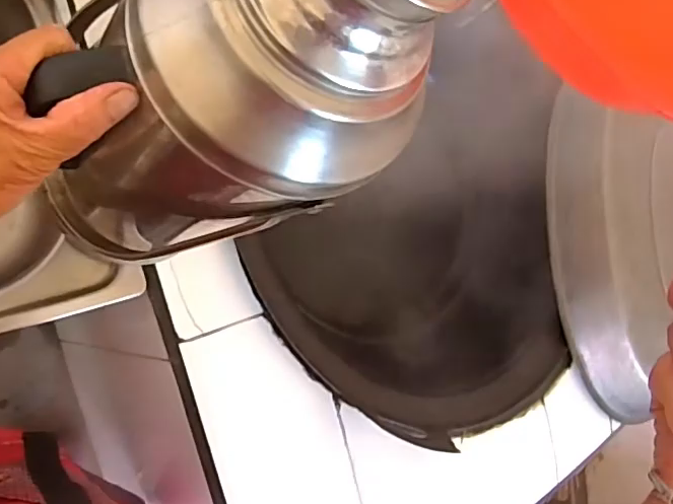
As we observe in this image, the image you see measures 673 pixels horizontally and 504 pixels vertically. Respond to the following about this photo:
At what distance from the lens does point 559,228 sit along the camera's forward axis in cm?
77.4

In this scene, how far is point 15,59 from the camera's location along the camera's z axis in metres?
0.23

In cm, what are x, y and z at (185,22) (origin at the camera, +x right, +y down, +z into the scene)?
(-5.4, -8.7, 22.0)

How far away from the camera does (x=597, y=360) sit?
2.630ft

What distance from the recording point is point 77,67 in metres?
0.24

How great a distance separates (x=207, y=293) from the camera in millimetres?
537

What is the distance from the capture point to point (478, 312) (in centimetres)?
64.6

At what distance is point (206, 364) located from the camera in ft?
1.73

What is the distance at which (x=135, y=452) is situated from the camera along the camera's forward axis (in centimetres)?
79.3

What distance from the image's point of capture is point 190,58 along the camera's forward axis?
225 mm
